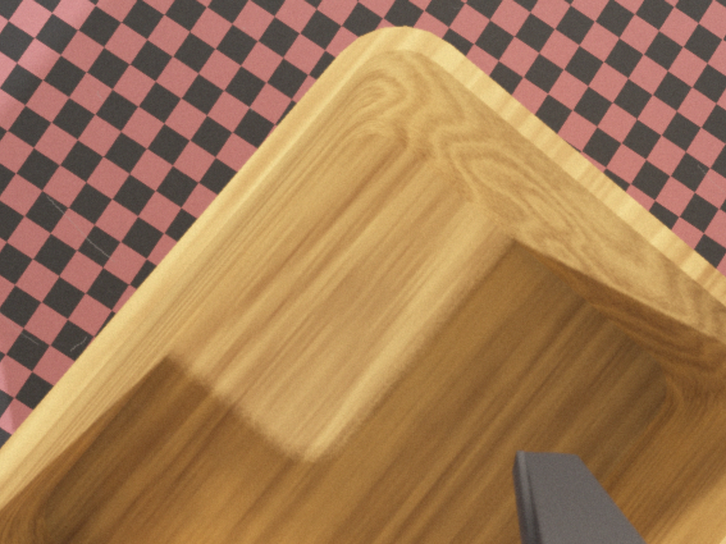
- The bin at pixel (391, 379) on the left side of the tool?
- Nope
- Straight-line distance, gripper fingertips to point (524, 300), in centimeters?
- 18.1 cm
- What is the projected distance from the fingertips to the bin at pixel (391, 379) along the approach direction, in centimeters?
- 11.7 cm
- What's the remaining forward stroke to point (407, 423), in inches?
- 4.2 in
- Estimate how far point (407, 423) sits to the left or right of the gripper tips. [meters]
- 0.030 m right
